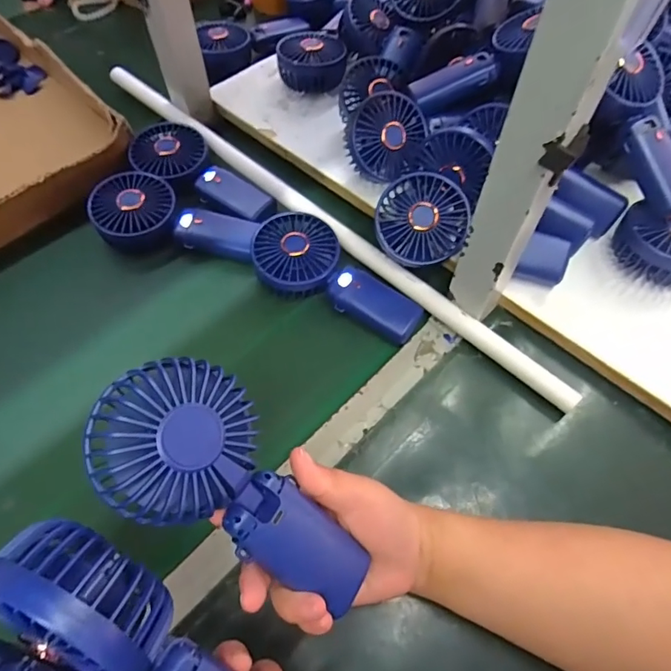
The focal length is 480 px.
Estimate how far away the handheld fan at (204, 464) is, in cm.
27.1
